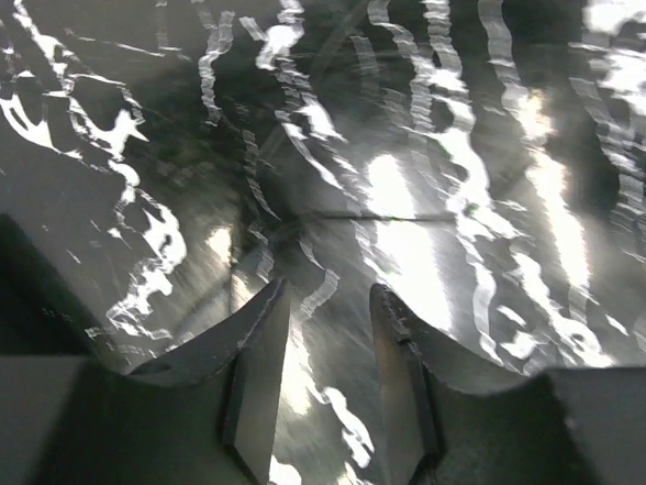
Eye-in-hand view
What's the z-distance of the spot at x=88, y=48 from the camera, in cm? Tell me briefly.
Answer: The camera is separated from the spot at x=88, y=48 by 18.4 cm.
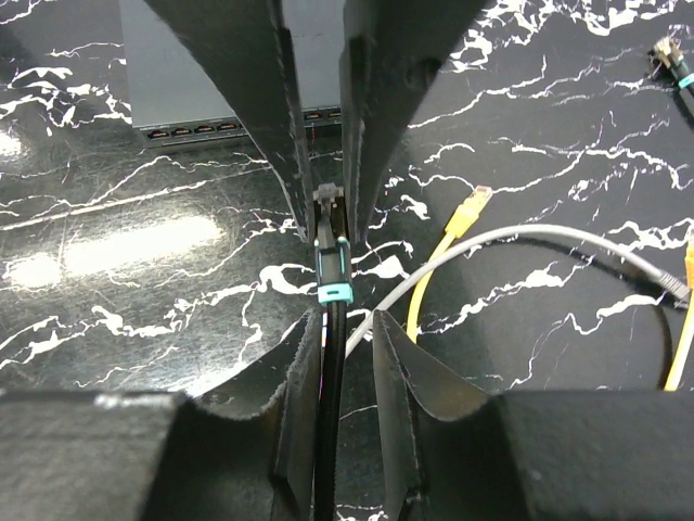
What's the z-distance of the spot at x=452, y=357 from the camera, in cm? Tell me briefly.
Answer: The camera is separated from the spot at x=452, y=357 by 27.8 cm.
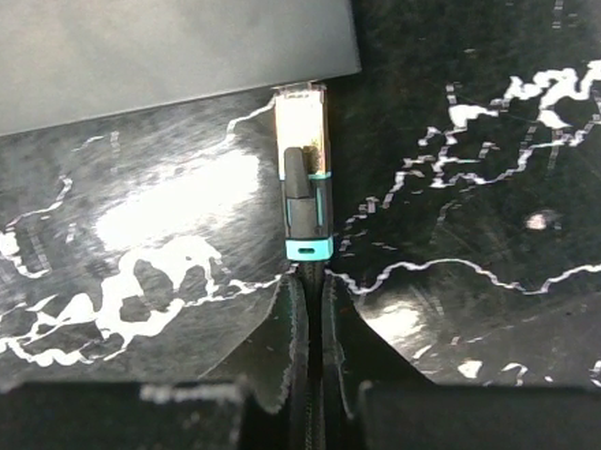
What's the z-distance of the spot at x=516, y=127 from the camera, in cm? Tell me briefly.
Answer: The camera is separated from the spot at x=516, y=127 by 13.8 cm.
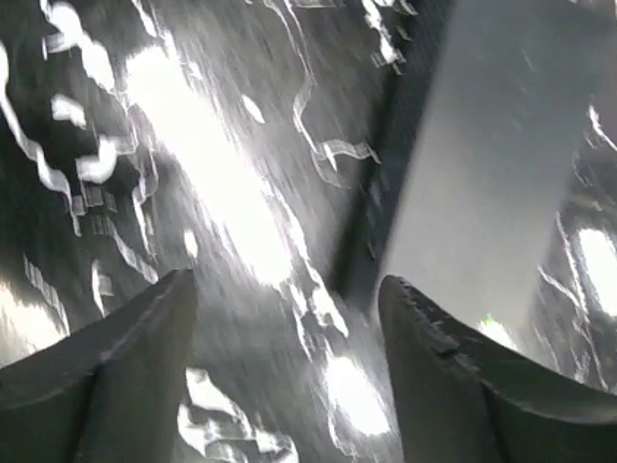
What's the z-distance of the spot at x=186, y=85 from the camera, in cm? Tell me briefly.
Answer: The camera is separated from the spot at x=186, y=85 by 21.4 cm.
